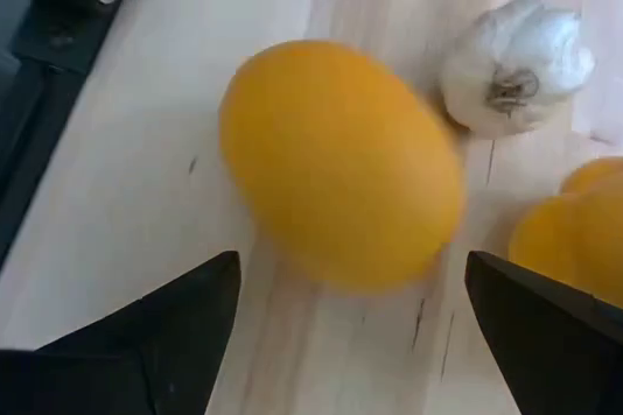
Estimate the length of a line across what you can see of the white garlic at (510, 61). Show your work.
Real size ≈ 4.1 cm
Endpoints: (475, 23), (555, 110)
Size in pixels = √((555 - 475)² + (110 - 23)²) = 118 px
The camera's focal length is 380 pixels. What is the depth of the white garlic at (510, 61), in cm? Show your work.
Depth = focal length · real size / size in pixels = 380 · 4.1 / 118 = 13.2 cm
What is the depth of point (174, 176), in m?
0.132
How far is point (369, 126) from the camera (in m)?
0.094
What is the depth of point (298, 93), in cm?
9.5
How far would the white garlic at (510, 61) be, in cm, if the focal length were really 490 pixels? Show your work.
Depth = focal length · real size / size in pixels = 490 · 4.1 / 118 = 17.0 cm
